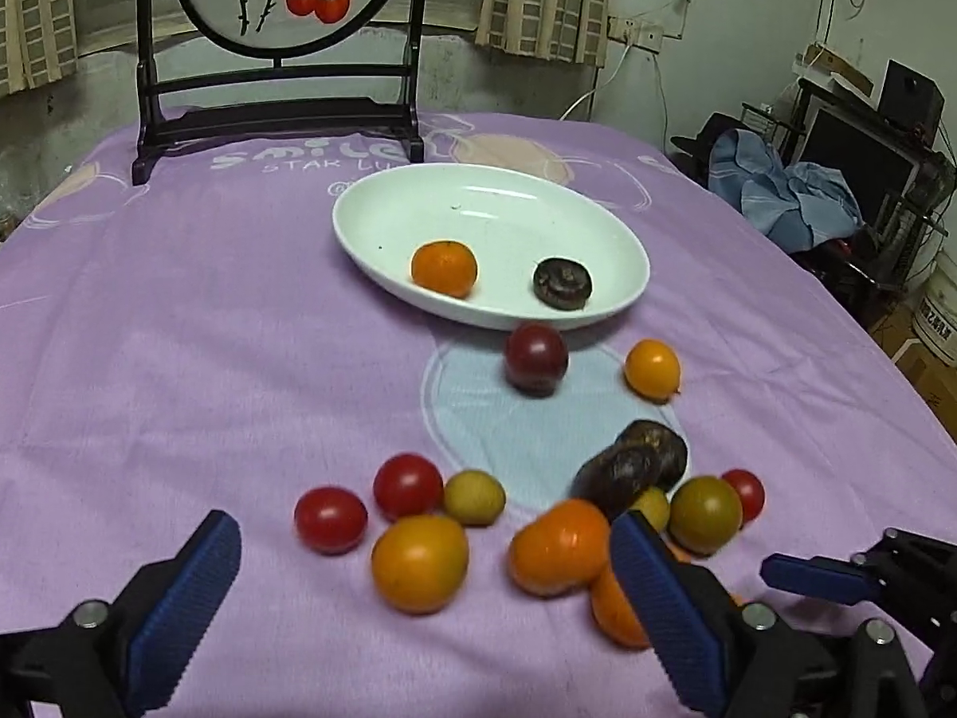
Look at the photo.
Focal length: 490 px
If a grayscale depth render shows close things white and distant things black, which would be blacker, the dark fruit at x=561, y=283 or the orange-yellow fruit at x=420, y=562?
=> the dark fruit
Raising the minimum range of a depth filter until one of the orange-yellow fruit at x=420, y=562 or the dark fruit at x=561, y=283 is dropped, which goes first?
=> the orange-yellow fruit
